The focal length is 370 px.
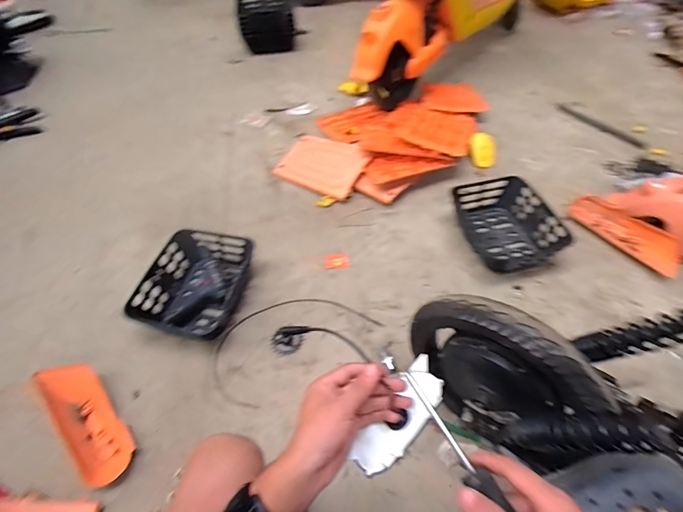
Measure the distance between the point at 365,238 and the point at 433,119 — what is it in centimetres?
64.3

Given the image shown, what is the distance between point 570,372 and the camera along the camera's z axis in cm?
53.2

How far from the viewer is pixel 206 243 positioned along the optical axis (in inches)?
44.48

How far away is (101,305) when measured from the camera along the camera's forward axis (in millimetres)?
1052

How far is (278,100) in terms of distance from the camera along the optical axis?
5.762ft

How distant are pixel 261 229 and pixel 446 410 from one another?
2.541ft

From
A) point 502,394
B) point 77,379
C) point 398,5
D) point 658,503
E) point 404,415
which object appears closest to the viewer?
point 404,415

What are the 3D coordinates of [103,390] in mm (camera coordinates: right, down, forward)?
(-608, 342, 934)

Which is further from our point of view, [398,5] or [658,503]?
[398,5]

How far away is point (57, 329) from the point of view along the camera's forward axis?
104.9cm

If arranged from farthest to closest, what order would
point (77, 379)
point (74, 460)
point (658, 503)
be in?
point (77, 379)
point (74, 460)
point (658, 503)

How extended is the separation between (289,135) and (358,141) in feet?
0.992

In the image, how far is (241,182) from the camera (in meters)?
1.378

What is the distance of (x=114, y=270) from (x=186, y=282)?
309 mm

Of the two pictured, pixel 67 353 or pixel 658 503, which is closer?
pixel 658 503

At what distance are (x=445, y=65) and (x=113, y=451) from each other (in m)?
2.331

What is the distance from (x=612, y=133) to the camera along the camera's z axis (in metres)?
1.524

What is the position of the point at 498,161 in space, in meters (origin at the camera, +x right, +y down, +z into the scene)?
(0.629, -0.379, 1.468)

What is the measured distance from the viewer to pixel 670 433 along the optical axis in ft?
1.236

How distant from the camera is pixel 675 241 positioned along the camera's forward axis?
42.58 inches

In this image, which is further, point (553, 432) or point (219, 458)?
point (553, 432)

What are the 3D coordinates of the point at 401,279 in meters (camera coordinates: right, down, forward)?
(0.182, 0.070, 1.108)

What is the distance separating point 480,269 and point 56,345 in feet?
4.067
